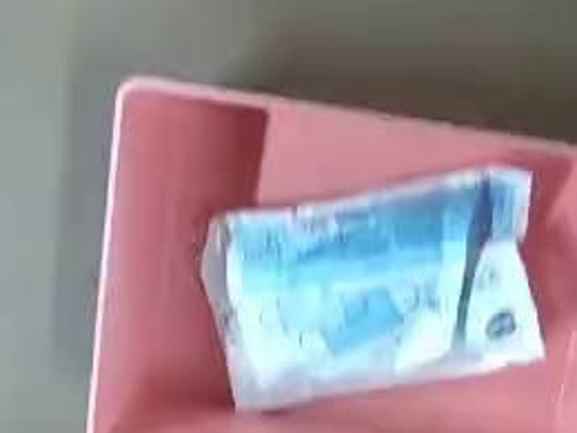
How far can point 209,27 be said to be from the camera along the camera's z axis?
0.609 meters

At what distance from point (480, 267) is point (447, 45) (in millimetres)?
151

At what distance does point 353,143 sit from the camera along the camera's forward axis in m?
0.600

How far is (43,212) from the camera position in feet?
2.127

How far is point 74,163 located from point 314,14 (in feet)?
0.664

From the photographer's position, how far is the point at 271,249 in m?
0.595

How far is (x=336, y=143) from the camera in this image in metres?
0.602

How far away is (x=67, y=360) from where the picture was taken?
0.661 metres

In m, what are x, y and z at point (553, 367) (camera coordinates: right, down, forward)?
(0.190, 0.108, 0.595)

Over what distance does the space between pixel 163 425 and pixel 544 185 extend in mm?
311

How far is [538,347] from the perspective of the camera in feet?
1.784

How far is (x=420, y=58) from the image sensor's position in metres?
0.586

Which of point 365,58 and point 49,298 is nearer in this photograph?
point 365,58

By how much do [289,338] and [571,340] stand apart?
20.0 cm

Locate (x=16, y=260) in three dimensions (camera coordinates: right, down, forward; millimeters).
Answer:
(-200, 34, 657)

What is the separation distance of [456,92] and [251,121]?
0.142 meters

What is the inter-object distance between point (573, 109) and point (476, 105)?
0.216 feet

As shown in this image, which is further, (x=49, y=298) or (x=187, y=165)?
(x=49, y=298)

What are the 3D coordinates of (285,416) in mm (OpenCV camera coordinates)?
(-2, 148, 630)

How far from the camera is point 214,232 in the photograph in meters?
0.598
